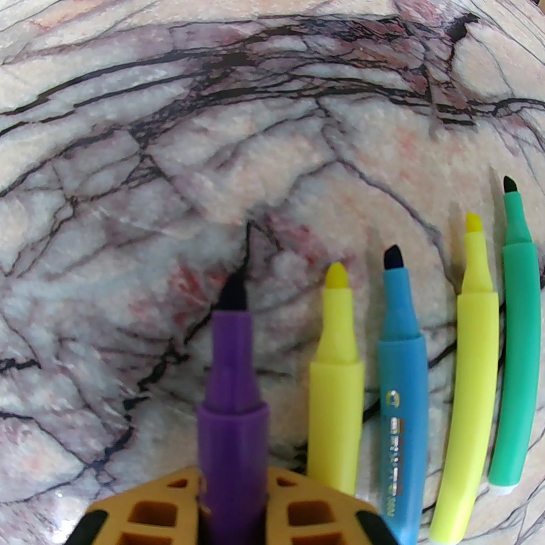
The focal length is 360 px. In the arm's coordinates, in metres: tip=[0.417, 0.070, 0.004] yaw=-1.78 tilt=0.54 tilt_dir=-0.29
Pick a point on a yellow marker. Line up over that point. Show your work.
Yellow marker: pixel (477, 303)
Where the gripper would land: (241, 453)
Error right in the image ≈ 0.071 m
Error up in the image ≈ 0.040 m
Image right, in the arm's axes = (cos(yaw), sin(yaw)) = (cos(-1.78), sin(-1.78)) = (-0.208, -0.978)
Image up, in the arm's axes = (-sin(yaw), cos(yaw)) = (0.978, -0.208)
Move = error right · image right + error up · image up = 0.071 · (-0.208, -0.978) + 0.040 · (0.978, -0.208) = (0.024, -0.078) m
Goal = tip + move = (0.417, 0.070) + (0.024, -0.078) = (0.441, -0.008) m
Distance to move = √(0.024² + (-0.078)²) = 0.082 m
Lined up before the move (within 0.02 m)? 0.082 ≥ 0.02, so no
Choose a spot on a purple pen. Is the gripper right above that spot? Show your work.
Purple pen: pixel (233, 415)
Where the gripper would land: (241, 453)
Error right in the image ≈ -0.004 m
Error up in the image ≈ 0.022 m
Image right, in the arm's axes = (cos(yaw), sin(yaw)) = (cos(-1.78), sin(-1.78)) = (-0.208, -0.978)
Image up, in the arm's axes = (-sin(yaw), cos(yaw)) = (0.978, -0.208)
Move = error right · image right + error up · image up = -0.004 · (-0.208, -0.978) + 0.022 · (0.978, -0.208) = (0.022, -0.001) m
Goal = tip + move = (0.417, 0.070) + (0.022, -0.001) = (0.439, 0.069) m
Distance to move = √(0.022² + (-0.001)²) = 0.022 m
Lined up (within 0.02 m)? 0.022 ≥ 0.02, so no
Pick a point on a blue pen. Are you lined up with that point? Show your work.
Blue pen: pixel (403, 366)
Where the gripper would land: (241, 453)
Error right in the image ≈ 0.043 m
Error up in the image ≈ 0.024 m
Image right, in the arm's axes = (cos(yaw), sin(yaw)) = (cos(-1.78), sin(-1.78)) = (-0.208, -0.978)
Image up, in the arm's axes = (-sin(yaw), cos(yaw)) = (0.978, -0.208)
Move = error right · image right + error up · image up = 0.043 · (-0.208, -0.978) + 0.024 · (0.978, -0.208) = (0.015, -0.047) m
Goal = tip + move = (0.417, 0.070) + (0.015, -0.047) = (0.432, 0.023) m
Distance to move = √(0.015² + (-0.047)²) = 0.049 m
Lined up (within 0.02 m)? 0.049 ≥ 0.02, so no
